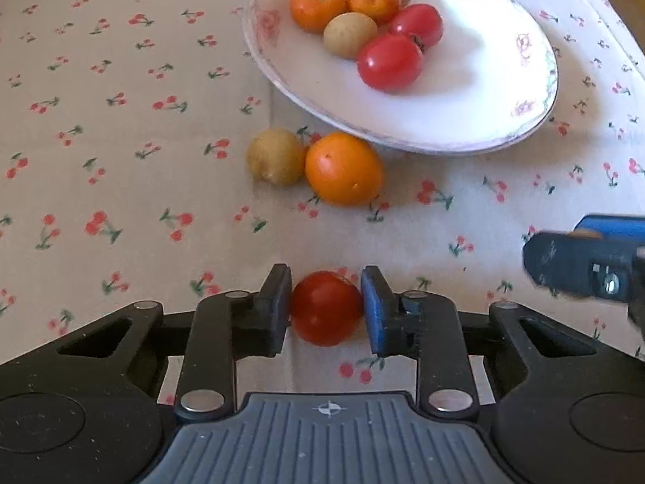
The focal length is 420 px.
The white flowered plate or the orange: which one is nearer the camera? orange
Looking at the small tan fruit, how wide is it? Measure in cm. 2.7
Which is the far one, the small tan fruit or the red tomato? small tan fruit
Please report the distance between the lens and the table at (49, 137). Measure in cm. 19.3
